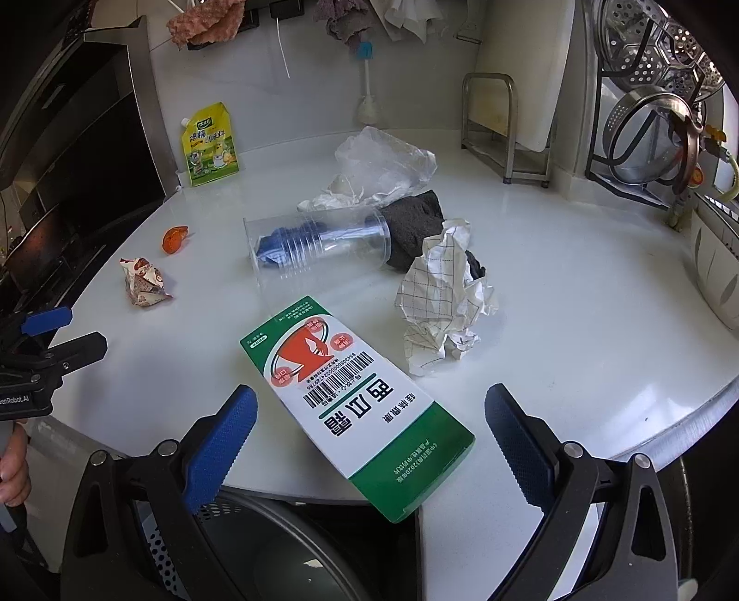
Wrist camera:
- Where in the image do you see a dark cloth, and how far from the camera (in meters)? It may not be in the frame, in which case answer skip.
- (414, 224), 0.215m
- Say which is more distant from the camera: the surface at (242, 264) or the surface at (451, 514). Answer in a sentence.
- Depth comparison of the surface at (242, 264) and the surface at (451, 514): the farther is the surface at (242, 264).
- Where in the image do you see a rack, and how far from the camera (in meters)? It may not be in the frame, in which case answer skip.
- (504, 134), 0.324m
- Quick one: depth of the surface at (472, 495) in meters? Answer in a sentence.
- Along the camera's viewing axis, the surface at (472, 495) is 0.107m out.
